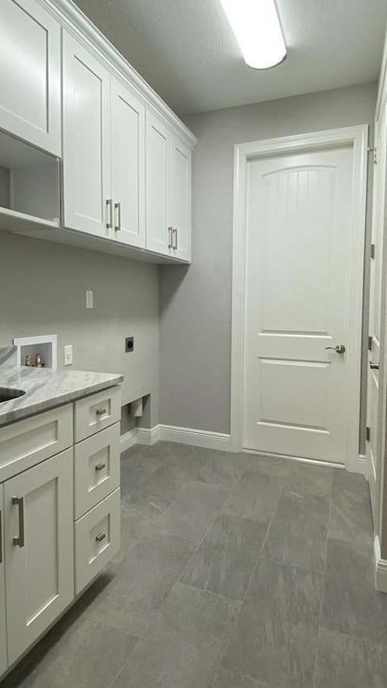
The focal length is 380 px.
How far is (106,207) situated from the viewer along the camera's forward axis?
1.92 meters

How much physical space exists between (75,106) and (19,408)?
135cm

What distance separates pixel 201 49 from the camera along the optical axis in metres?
2.12

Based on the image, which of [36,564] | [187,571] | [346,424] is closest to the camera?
[36,564]

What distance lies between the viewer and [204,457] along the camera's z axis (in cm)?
292

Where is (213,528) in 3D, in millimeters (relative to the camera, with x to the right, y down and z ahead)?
(102, 940, 2036)

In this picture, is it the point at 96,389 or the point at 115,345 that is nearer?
the point at 96,389

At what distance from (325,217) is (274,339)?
0.95 meters

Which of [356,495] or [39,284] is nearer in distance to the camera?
[39,284]

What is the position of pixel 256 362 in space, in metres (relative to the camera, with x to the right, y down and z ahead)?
(0.48, 0.13, 2.98)

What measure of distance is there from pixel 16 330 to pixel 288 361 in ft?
6.16

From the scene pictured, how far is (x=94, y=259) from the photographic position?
2372mm

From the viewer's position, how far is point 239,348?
9.66 feet

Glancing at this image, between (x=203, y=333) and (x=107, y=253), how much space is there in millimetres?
996

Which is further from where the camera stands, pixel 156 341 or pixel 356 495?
pixel 156 341

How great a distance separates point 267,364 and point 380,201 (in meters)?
1.35

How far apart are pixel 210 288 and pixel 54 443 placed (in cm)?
197

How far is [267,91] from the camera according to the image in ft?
8.43

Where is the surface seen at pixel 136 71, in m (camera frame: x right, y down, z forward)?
(-0.34, -1.62, 2.18)

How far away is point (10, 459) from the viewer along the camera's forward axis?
112cm

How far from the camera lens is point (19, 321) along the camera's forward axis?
6.12ft

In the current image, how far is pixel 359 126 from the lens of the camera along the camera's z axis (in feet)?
8.17

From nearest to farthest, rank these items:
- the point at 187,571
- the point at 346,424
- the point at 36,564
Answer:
the point at 36,564 < the point at 187,571 < the point at 346,424
